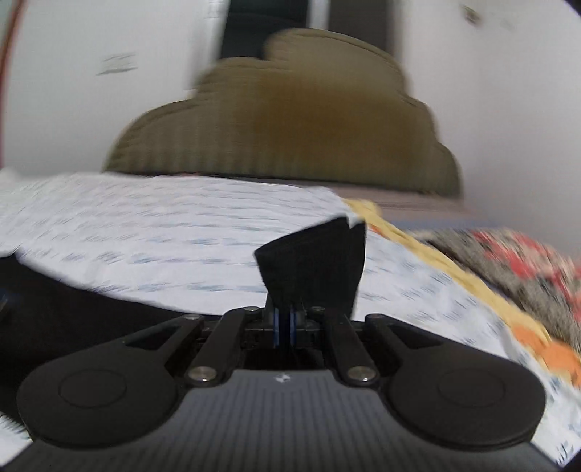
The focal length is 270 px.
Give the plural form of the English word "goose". The plural of "goose" is "geese".
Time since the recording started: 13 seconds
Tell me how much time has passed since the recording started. 13 seconds have passed since the recording started.
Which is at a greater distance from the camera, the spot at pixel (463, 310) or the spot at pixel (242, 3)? spot at pixel (242, 3)
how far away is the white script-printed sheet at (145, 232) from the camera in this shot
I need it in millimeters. 400
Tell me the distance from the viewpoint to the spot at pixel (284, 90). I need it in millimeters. 1083
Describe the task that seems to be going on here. The gripper seems to be tidying or making a bed.
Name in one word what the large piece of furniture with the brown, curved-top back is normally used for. Sleeping
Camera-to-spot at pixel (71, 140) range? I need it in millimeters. 913
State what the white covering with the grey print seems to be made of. It seems to be made of woven cloth.
